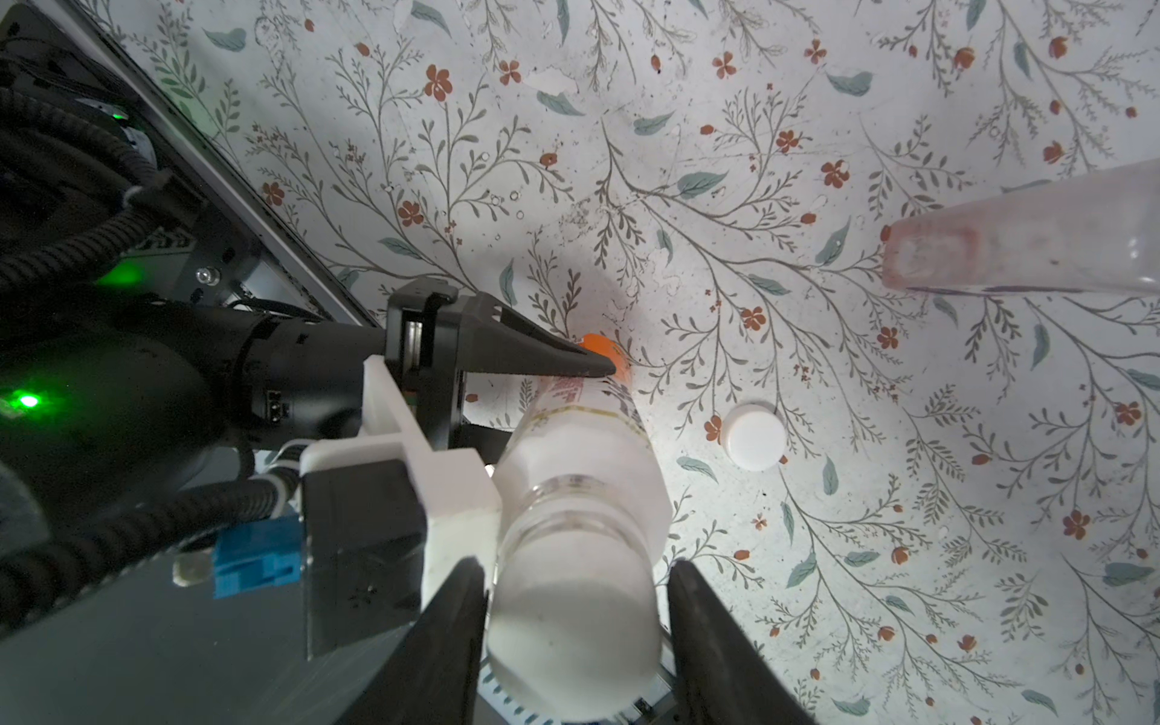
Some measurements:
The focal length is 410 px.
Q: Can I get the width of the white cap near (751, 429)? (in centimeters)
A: 4.3 cm
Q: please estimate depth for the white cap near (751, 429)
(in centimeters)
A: 26.4 cm
